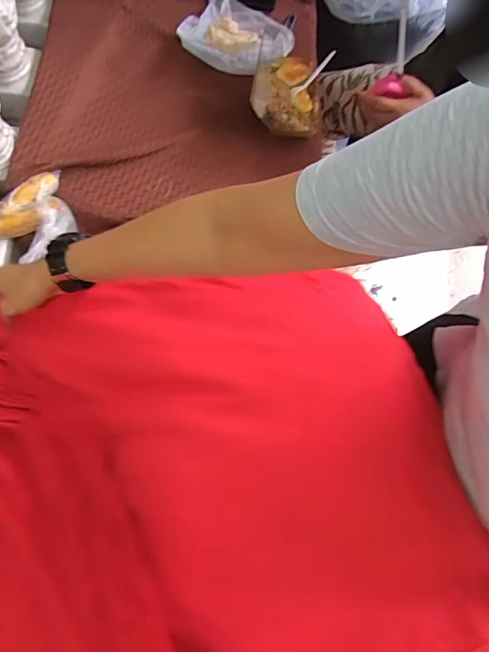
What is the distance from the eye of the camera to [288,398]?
1.563ft

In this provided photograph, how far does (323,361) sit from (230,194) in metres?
0.221

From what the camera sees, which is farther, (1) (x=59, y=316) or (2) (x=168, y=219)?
(1) (x=59, y=316)

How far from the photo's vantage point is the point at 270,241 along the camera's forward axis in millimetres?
346

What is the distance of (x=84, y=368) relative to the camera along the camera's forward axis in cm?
49.2

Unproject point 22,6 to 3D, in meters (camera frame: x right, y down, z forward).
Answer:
(-0.488, -0.704, 0.803)

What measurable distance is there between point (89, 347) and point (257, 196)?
0.893ft

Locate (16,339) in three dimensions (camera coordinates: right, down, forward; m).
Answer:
(-0.270, 0.010, 0.487)

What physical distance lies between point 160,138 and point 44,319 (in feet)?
1.659

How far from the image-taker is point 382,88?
673 mm

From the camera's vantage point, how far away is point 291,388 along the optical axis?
0.479m

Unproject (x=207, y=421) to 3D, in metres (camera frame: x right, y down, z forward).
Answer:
(-0.042, 0.092, 0.464)

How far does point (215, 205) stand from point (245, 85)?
647 mm

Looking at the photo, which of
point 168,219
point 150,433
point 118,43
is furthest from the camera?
point 118,43

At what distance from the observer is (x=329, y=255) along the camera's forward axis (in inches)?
13.02

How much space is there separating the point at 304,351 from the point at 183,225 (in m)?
0.198

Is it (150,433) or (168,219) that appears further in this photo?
(150,433)

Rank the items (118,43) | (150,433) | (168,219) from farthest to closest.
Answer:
1. (118,43)
2. (150,433)
3. (168,219)

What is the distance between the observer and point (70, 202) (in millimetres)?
741

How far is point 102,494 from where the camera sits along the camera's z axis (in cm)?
44.2

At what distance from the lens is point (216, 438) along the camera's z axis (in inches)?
18.17

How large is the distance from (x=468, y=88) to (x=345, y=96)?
0.979 metres

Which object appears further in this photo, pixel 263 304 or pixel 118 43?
pixel 118 43
